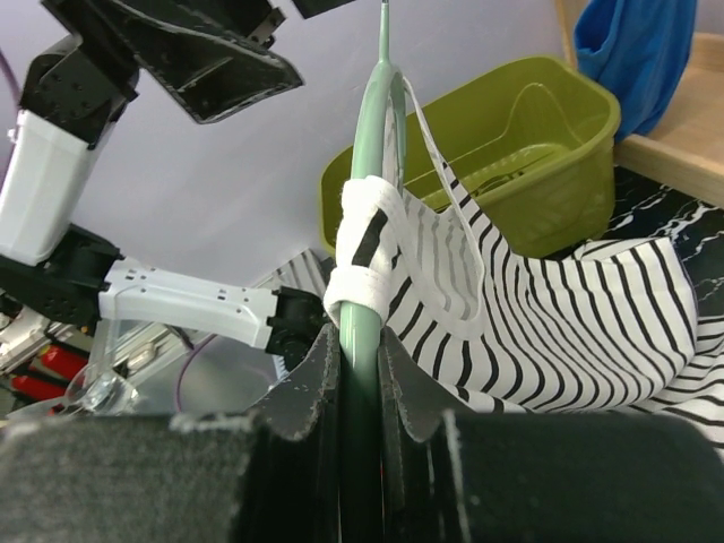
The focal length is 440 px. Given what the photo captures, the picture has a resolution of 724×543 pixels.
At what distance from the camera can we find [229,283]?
886mm

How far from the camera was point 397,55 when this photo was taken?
0.737 m

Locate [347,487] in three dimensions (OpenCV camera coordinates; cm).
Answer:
(-0.4, 4.8, 10.0)

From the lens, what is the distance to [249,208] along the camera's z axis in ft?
2.654

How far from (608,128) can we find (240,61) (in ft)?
1.295

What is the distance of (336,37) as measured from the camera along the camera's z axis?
2.280 ft

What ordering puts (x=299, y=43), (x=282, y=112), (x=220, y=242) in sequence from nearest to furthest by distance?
(x=299, y=43), (x=282, y=112), (x=220, y=242)

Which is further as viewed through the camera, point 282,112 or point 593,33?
point 282,112

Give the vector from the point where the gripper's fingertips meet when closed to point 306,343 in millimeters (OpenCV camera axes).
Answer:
(-72, 63, 395)

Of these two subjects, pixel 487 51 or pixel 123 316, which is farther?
pixel 487 51

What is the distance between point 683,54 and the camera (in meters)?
0.541

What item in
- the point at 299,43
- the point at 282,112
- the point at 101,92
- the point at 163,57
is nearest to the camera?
the point at 163,57

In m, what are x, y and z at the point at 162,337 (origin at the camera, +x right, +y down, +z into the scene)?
(-0.433, 0.130, 0.935)

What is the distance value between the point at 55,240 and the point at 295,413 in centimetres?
47.2

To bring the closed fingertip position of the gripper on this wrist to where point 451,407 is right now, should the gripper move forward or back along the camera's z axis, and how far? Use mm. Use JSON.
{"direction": "back", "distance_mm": 69}

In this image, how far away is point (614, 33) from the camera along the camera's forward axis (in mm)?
462

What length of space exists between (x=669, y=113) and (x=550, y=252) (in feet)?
1.036

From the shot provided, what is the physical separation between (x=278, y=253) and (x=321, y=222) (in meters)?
0.300

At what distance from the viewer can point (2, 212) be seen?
404 mm

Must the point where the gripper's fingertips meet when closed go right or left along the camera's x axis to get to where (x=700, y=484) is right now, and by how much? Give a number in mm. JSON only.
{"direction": "right", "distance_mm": 25}

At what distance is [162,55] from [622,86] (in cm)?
52.6

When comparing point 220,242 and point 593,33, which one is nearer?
point 593,33

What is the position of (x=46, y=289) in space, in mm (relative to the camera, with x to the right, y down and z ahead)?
(-333, 13, 457)

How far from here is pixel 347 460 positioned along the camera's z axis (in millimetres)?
102

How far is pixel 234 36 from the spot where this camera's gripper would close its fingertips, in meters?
0.168

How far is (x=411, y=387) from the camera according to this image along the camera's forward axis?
0.298 ft

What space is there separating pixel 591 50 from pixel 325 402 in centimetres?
54.9
